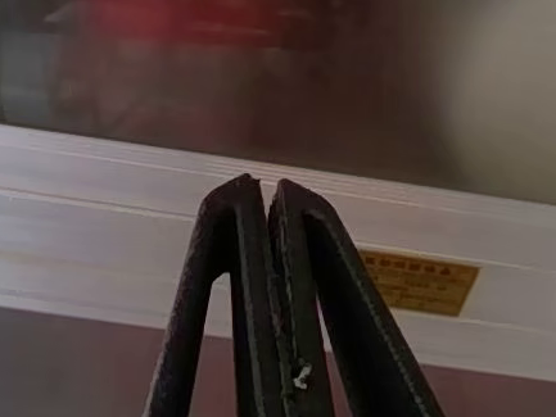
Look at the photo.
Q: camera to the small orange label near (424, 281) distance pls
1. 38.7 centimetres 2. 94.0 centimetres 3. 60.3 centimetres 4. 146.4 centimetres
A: 1
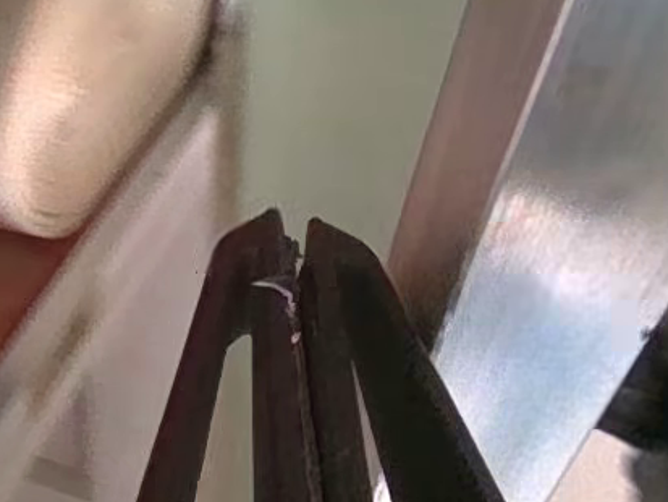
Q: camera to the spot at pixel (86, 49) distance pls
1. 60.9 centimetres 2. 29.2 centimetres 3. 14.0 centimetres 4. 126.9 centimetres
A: 1
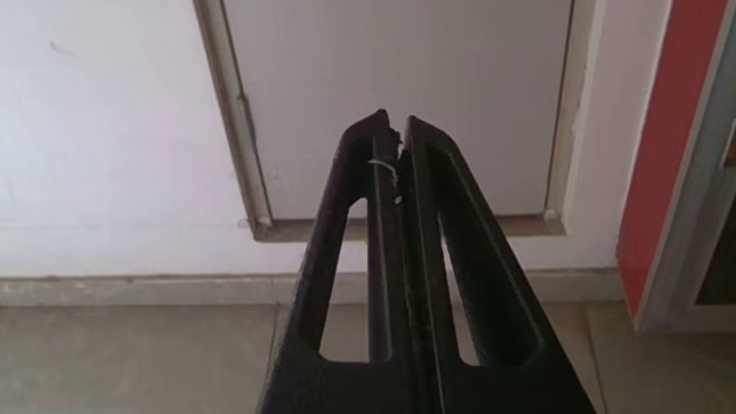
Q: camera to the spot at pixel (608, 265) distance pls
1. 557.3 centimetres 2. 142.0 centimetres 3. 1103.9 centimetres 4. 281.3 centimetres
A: 2
